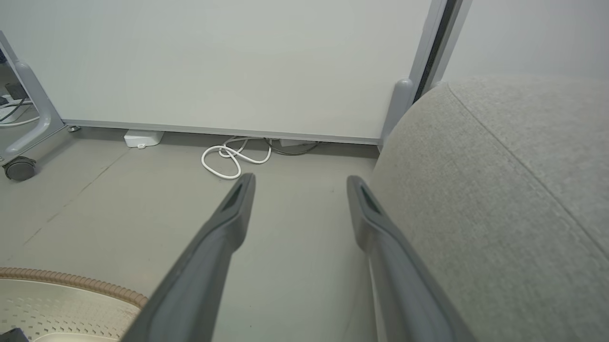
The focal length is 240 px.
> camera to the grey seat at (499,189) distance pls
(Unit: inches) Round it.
Approximately 5 inches.
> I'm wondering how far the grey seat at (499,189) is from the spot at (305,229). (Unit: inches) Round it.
It's about 16 inches.
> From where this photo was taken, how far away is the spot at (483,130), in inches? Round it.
About 7 inches.
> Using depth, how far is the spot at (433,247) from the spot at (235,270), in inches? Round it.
Approximately 14 inches.
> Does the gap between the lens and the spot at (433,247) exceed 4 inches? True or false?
true
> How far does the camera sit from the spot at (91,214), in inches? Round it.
20 inches from the camera.
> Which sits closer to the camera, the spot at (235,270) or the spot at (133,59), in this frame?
The spot at (235,270), I think.
